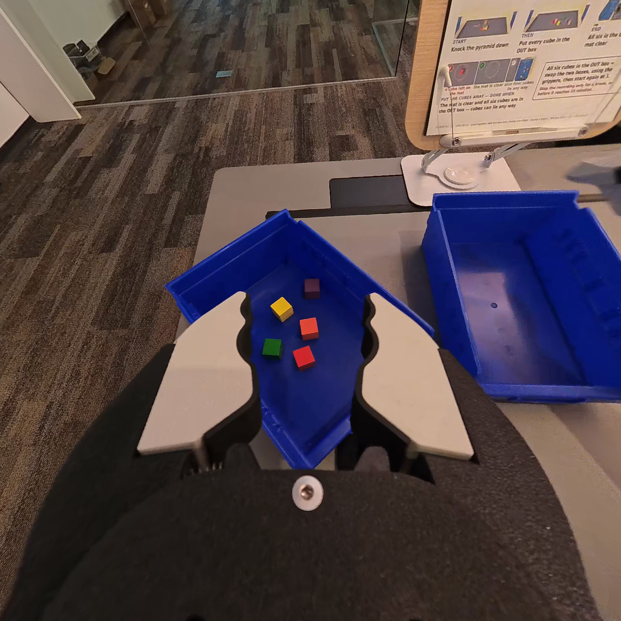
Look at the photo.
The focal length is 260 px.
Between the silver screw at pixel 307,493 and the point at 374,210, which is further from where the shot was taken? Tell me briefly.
It would be the point at 374,210.

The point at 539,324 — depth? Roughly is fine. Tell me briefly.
It's 403 mm away.

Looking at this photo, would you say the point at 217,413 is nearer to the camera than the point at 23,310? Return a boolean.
True

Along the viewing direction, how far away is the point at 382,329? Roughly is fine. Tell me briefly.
About 100 mm from the camera.

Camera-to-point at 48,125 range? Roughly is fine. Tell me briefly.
Its depth is about 2294 mm.

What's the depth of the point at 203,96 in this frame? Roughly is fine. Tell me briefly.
Depth: 2354 mm.

